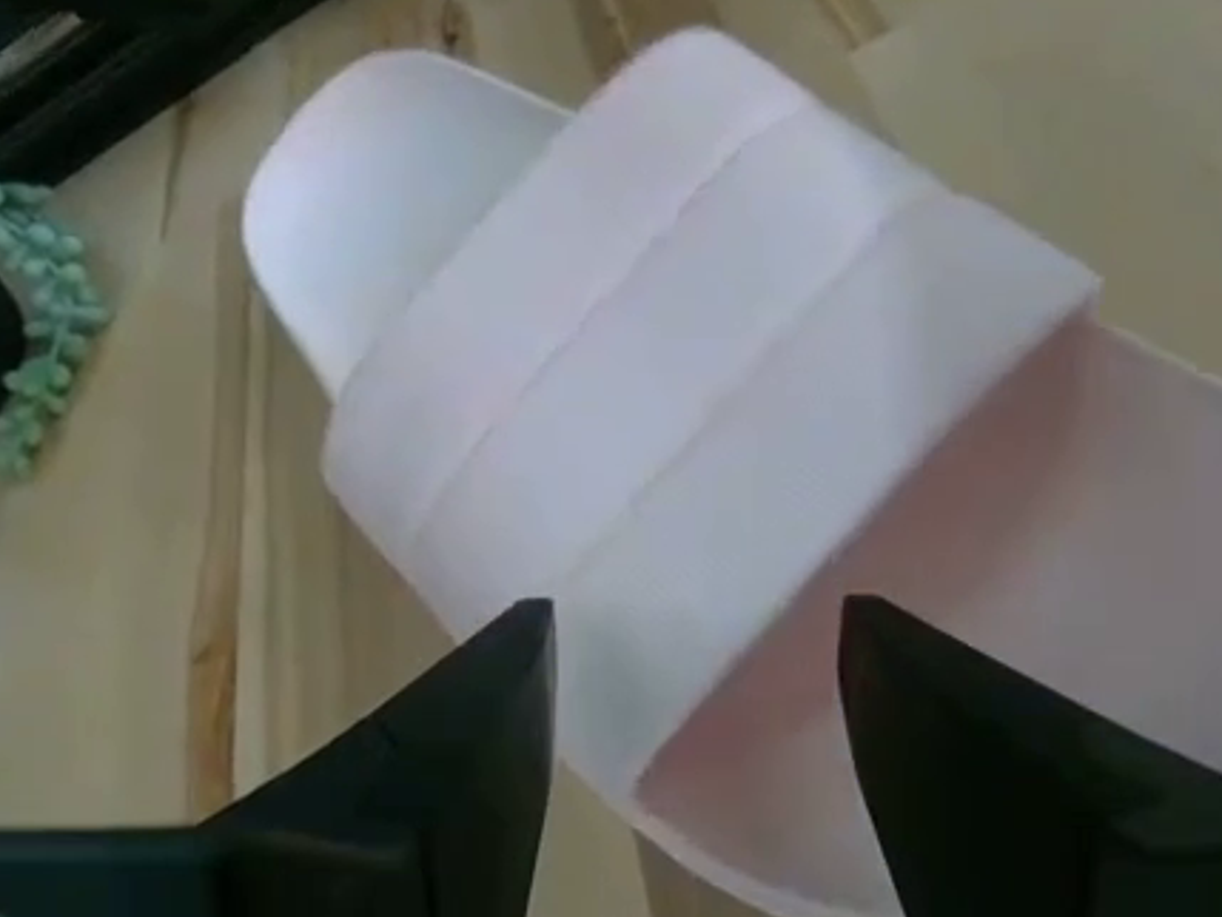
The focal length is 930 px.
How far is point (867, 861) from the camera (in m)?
0.119
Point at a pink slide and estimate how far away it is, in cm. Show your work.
Location: (727, 377)
Opposite edges: (607, 797), (1006, 218)
Size in pixels = sqrt((1006 - 607)^2 + (797 - 218)^2) = 703 px
True size: about 8.4 cm
Distance = focal length * true size / size in pixels = 930 * 8.4 / 703 = 11.1 cm
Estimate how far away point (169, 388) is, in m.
0.274
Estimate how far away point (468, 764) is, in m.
0.067
